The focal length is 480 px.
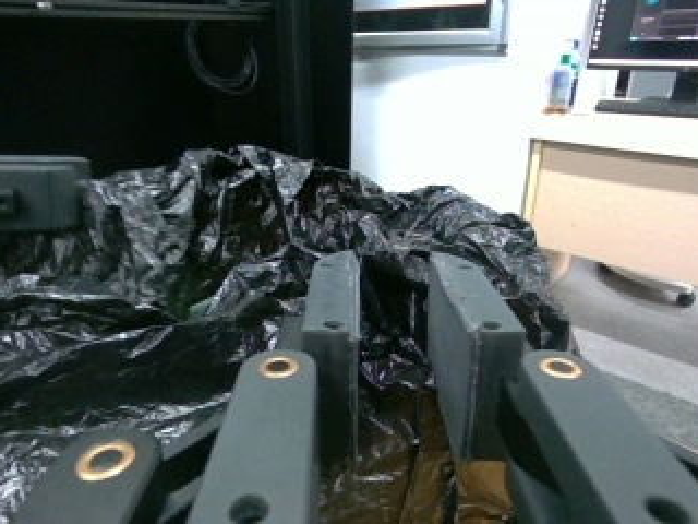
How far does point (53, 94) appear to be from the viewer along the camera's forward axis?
1.167 metres

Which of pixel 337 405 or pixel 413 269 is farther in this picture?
pixel 413 269

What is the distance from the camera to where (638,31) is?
148.3cm

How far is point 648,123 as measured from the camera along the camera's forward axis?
1.296 m

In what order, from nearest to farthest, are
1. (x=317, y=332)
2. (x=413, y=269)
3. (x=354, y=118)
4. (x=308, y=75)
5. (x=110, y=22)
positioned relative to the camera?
(x=317, y=332) < (x=413, y=269) < (x=110, y=22) < (x=308, y=75) < (x=354, y=118)

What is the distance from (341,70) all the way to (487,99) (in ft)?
1.513

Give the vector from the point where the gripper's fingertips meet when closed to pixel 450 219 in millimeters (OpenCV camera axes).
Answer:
(23, -20, 39)

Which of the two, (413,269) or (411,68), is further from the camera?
(411,68)

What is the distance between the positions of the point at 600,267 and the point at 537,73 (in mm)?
1066

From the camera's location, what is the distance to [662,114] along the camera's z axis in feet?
4.553

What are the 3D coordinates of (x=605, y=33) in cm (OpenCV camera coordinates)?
(84.4, -75.1, 154.1)

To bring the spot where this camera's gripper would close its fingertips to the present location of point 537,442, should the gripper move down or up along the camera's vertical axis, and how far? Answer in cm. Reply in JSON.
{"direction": "down", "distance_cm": 1.7}

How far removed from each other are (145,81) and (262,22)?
421 mm

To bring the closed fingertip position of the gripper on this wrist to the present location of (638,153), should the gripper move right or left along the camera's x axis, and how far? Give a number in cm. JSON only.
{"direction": "right", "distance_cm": 77.1}

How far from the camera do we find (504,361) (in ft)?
0.249

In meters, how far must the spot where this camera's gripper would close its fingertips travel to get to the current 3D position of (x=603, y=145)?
1.414

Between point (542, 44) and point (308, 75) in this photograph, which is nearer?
point (542, 44)

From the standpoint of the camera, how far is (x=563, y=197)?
4.739ft

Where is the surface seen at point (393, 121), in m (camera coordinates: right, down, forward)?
(0.163, -0.511, 1.720)

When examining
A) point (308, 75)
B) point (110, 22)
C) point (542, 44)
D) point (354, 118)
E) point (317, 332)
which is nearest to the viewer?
point (317, 332)

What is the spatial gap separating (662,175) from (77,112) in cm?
154.6

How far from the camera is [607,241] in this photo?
1409 mm

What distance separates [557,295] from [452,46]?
1.025 meters

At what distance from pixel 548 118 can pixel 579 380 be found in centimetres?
150.0

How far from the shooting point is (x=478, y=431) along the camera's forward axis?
0.263ft

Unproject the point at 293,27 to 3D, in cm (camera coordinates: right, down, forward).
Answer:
(-16.9, -71.5, 143.9)

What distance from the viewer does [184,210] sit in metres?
0.214
